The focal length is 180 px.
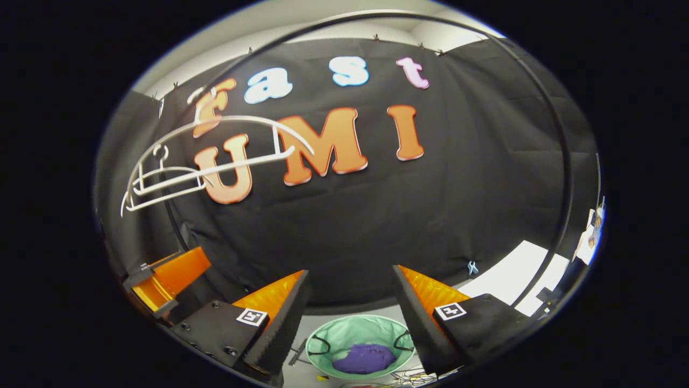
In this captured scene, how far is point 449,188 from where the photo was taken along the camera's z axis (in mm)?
881

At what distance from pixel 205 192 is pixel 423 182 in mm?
1116

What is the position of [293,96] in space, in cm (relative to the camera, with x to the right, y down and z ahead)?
(-24.2, -52.8, 63.9)

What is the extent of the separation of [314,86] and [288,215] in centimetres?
69.8

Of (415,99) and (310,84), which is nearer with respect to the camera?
(310,84)

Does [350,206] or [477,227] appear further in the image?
[477,227]

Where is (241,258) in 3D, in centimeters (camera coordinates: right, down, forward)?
(-55.8, 36.8, 75.1)

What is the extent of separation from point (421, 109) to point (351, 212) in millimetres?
728

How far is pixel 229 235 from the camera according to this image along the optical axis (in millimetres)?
706

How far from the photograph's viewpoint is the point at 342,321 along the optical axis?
0.571 m

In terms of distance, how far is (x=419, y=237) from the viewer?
0.895 metres

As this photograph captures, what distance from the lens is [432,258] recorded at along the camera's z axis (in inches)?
36.64

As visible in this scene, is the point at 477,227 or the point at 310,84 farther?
the point at 477,227

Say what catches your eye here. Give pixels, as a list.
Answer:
- hamper (345, 331)
- light floor (517, 270)
- purple clothes (366, 358)

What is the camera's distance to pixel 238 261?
0.757 metres

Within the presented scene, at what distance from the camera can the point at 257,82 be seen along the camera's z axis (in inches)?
22.73

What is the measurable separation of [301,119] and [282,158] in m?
0.209

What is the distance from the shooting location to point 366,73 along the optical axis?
26.42 inches
